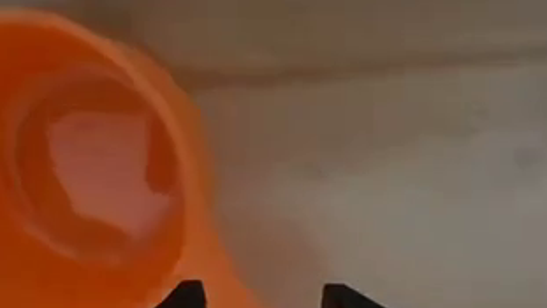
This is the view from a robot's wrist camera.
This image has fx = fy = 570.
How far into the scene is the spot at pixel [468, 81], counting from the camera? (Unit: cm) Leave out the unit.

17.0

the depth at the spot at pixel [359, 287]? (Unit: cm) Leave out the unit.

18.1

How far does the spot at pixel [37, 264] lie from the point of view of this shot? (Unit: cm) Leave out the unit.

17.2

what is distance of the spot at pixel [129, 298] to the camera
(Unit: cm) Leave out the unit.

16.9

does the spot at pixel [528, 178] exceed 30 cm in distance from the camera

no

